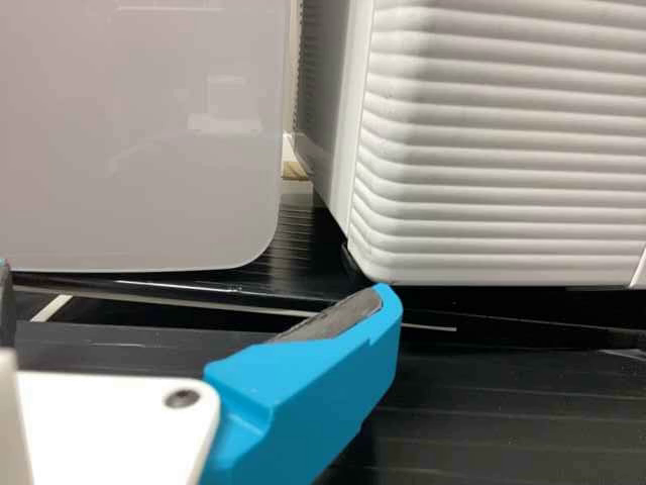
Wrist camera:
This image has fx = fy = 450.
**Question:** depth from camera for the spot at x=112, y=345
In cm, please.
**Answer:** 24.0 centimetres

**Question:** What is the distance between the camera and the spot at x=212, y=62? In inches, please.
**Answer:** 8.6 inches

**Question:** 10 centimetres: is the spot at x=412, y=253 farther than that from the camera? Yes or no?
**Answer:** Yes

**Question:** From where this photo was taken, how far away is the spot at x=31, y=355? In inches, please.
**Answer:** 9.1 inches

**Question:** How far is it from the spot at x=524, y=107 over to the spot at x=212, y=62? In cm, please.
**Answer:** 14.5 centimetres

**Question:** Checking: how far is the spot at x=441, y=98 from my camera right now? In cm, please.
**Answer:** 19.4 centimetres

